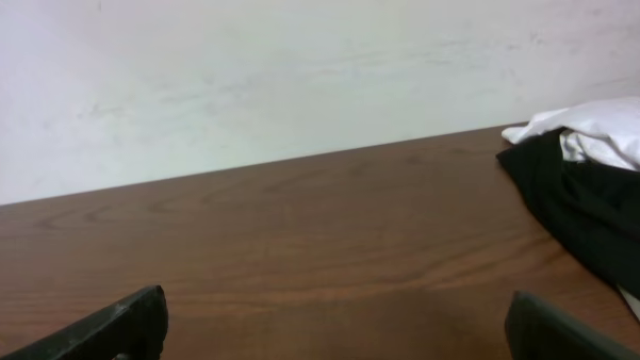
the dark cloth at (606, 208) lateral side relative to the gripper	Right
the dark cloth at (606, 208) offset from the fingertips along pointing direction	19.7 cm
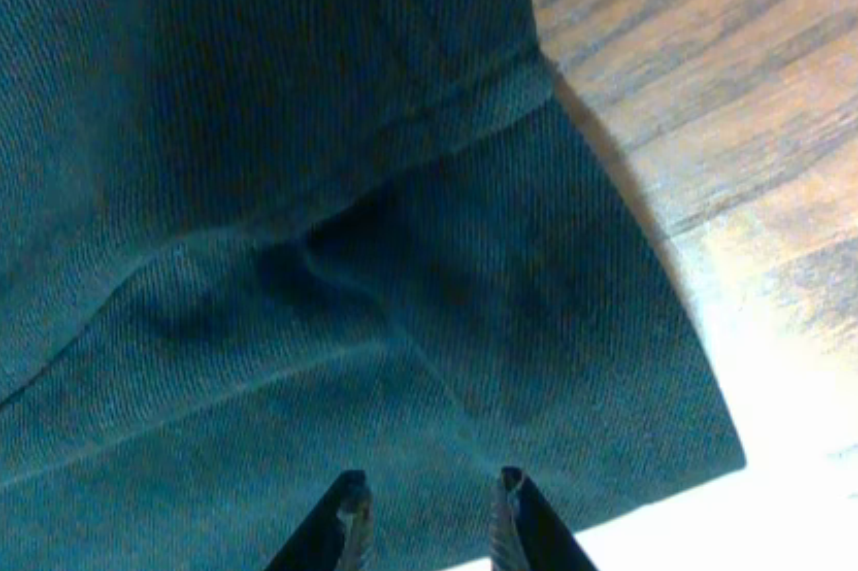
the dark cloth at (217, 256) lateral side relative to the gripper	Left
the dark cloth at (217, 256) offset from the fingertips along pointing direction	3.4 cm
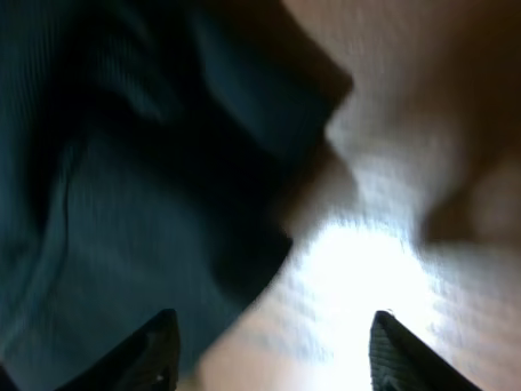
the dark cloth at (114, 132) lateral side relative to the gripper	Left
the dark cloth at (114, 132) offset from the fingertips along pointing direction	5.6 cm
